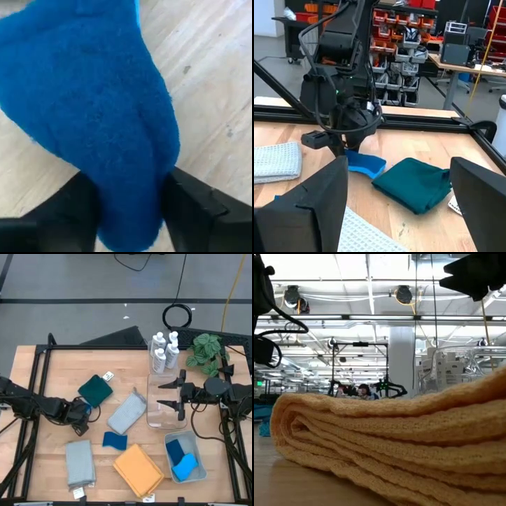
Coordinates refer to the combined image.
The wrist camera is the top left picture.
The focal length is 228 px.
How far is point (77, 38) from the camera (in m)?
0.07
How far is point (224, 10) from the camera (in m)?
0.09
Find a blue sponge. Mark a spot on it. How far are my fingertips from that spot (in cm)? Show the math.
Where the fingertips would meet: pixel (126, 167), depth ≈ 11.0 cm
Blue sponge: pixel (133, 174), depth ≈ 7.8 cm
Ahead = object depth - fingertip depth = 7.8 - 11.0 = -3.2 cm
Right of the fingertips ≈ 0.0 cm
Down from the fingertips ≈ -0.3 cm
Distance = √(ahead² + right² + down²) = √((-3.2)² + 0.0² + (-0.3)²) = 3.2 cm
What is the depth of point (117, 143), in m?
0.08
